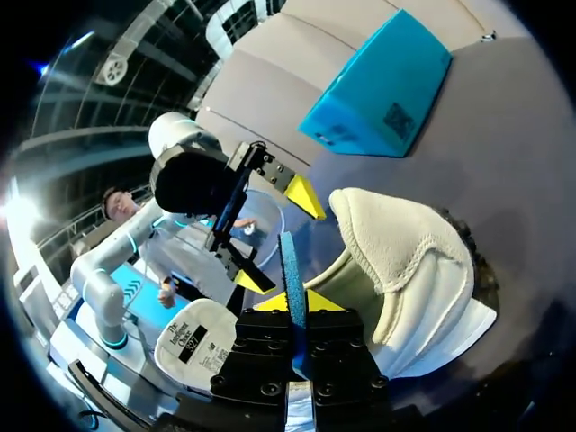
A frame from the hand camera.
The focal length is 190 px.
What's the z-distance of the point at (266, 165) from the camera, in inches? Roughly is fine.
7 in

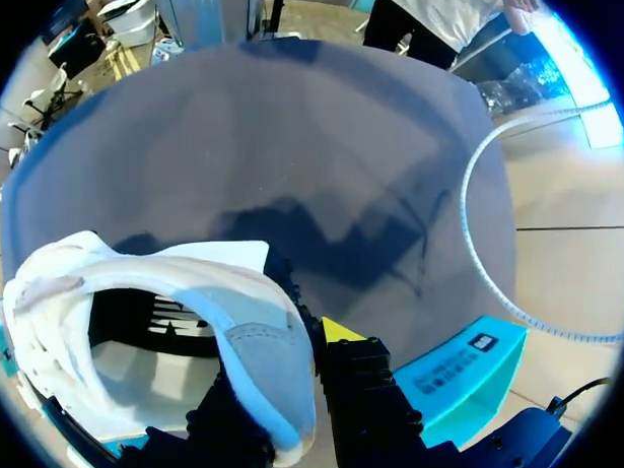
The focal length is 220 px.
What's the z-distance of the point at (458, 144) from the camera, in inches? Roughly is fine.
14 in

